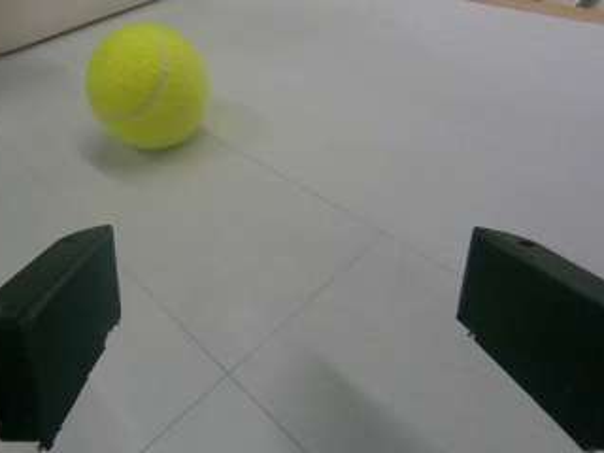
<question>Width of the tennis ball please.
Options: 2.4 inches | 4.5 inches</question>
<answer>2.4 inches</answer>
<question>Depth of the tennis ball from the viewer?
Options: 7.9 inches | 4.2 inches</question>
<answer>7.9 inches</answer>
